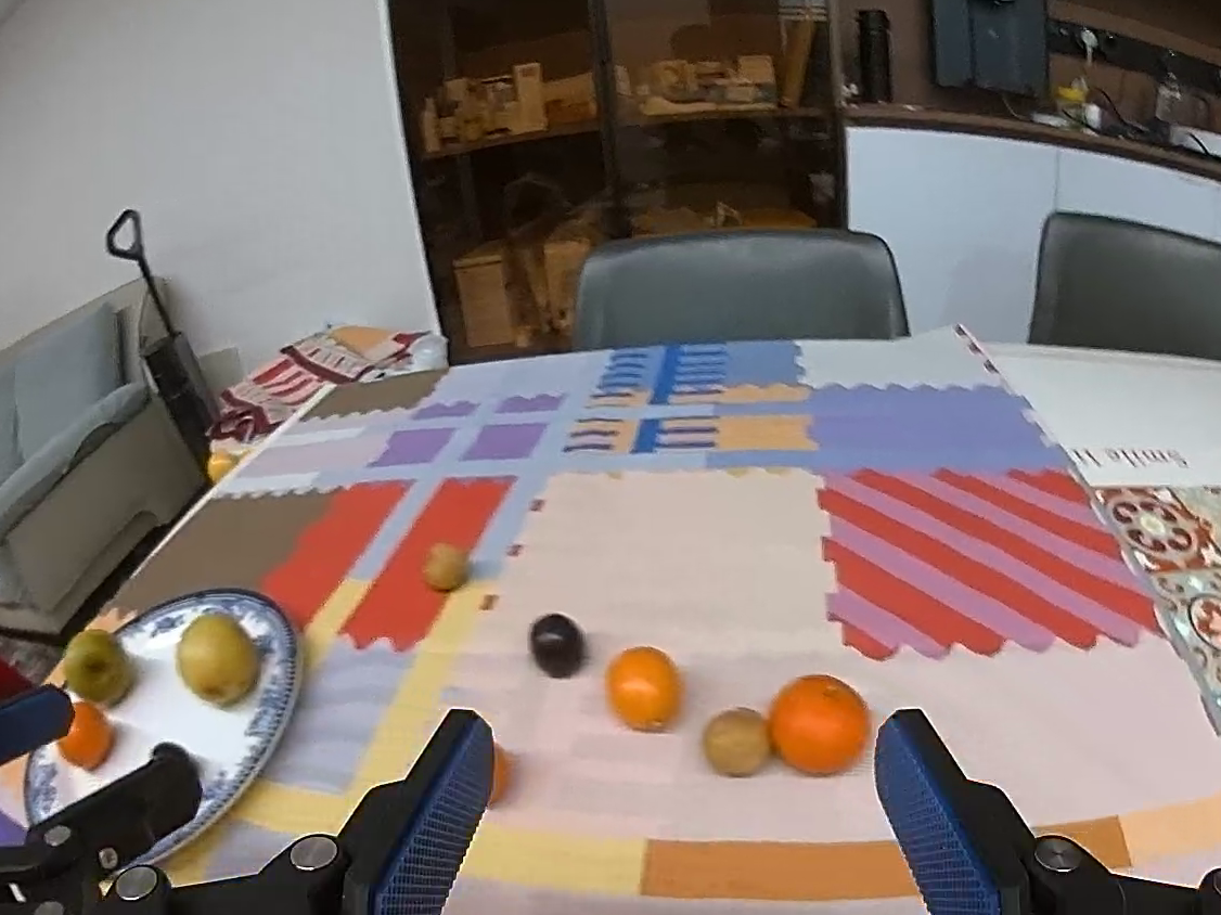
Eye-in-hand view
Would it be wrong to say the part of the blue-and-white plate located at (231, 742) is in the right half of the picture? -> yes
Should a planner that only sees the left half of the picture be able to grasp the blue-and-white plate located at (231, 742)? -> yes
